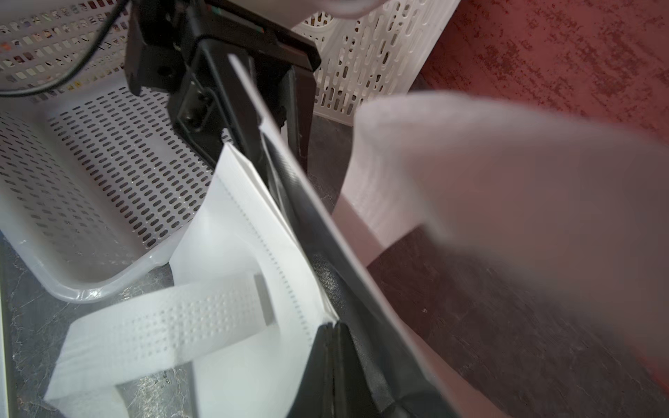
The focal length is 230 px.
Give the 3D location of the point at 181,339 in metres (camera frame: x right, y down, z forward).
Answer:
(-0.056, 0.047, 0.088)

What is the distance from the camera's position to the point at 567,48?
1.122ft

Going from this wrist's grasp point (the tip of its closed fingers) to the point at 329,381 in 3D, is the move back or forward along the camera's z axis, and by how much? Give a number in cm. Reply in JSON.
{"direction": "back", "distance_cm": 2.9}

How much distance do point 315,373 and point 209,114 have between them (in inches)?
4.96

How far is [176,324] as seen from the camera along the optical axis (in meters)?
0.09

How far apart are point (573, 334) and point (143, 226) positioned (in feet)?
2.10

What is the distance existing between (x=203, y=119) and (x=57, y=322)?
11.74 inches

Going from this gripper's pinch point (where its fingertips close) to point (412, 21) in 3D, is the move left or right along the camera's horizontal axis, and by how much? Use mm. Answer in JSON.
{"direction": "right", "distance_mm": 96}

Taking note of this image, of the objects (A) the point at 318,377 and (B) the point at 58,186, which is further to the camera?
(B) the point at 58,186

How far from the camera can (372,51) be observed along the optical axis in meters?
0.32

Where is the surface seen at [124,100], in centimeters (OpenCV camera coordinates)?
(-31.4, -14.9, 35.7)

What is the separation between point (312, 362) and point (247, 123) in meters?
0.10

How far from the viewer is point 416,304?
333 millimetres

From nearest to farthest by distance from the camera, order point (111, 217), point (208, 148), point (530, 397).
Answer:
point (208, 148), point (111, 217), point (530, 397)

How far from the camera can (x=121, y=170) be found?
316 mm

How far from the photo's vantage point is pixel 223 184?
11.9 centimetres

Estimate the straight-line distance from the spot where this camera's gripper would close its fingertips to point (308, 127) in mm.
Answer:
107

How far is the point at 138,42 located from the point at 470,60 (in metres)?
0.54

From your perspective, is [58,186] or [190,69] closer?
[190,69]

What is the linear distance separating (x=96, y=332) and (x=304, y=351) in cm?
8.3

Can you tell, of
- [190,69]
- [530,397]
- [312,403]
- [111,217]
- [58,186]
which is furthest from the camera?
[530,397]

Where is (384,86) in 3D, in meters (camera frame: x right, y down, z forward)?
(0.082, -0.168, 0.356)

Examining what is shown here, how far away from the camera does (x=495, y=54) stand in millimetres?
422

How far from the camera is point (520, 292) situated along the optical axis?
37.3cm

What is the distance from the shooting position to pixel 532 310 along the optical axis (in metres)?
0.36

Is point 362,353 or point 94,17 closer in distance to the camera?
point 362,353

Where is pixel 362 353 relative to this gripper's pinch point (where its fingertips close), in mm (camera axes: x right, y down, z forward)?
(18, 31, 42)
